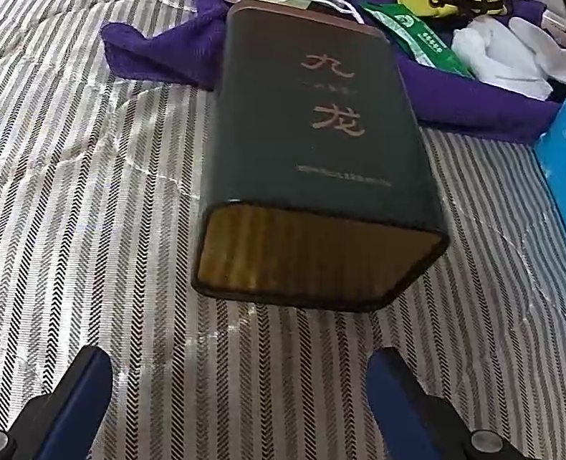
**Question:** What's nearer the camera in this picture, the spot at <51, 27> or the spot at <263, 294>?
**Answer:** The spot at <263, 294>.

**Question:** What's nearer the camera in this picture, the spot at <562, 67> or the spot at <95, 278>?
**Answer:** The spot at <95, 278>.

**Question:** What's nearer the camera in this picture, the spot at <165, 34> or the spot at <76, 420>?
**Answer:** The spot at <76, 420>.

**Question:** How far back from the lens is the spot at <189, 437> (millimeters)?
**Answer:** About 138 millimetres from the camera.

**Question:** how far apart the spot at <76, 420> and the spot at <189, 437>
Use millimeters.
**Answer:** My estimate is 65 millimetres.

